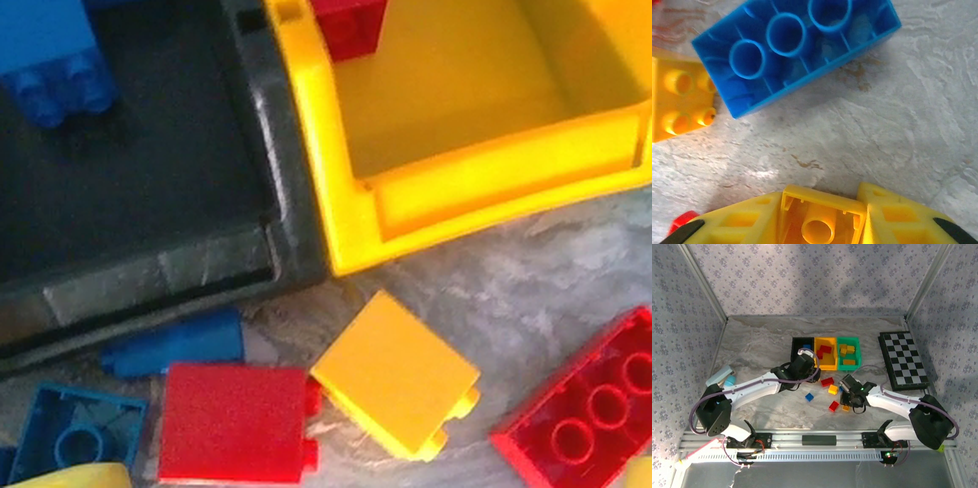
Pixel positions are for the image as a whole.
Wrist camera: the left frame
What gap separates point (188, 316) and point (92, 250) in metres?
0.054

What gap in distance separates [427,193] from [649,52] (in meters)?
0.082

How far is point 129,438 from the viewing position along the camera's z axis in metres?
0.195

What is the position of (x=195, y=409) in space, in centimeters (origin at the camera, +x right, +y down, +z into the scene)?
(-3.6, 4.5, 18.4)

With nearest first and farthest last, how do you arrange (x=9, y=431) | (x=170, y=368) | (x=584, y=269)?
(x=170, y=368), (x=9, y=431), (x=584, y=269)

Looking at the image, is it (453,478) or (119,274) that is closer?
(119,274)

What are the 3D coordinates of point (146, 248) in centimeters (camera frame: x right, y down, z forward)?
(-4.8, 0.1, 18.3)

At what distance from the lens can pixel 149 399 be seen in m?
0.213

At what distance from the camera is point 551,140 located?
0.198m

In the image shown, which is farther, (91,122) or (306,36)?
(91,122)

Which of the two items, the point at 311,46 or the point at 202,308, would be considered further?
the point at 202,308

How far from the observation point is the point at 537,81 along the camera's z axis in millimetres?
250

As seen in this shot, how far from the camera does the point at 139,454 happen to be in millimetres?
208

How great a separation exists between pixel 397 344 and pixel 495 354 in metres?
0.050

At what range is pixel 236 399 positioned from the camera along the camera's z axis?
0.185m

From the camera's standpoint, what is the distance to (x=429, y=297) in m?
0.228

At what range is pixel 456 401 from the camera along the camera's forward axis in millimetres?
187

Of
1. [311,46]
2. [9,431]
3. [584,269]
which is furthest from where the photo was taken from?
[584,269]

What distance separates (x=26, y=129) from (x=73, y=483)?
0.183 meters

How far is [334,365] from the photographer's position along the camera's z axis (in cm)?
18.8

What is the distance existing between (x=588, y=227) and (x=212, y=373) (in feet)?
0.474

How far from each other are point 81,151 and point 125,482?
165mm

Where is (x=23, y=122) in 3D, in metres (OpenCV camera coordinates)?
(-0.105, -0.042, 0.237)
